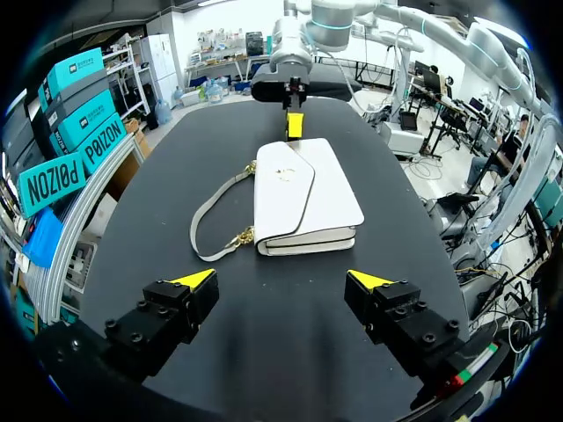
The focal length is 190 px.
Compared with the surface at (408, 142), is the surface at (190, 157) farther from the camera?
No
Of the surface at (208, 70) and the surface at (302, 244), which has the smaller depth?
surface at (302, 244)
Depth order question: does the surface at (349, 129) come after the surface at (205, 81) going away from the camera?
No
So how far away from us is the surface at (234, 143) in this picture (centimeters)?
44.3
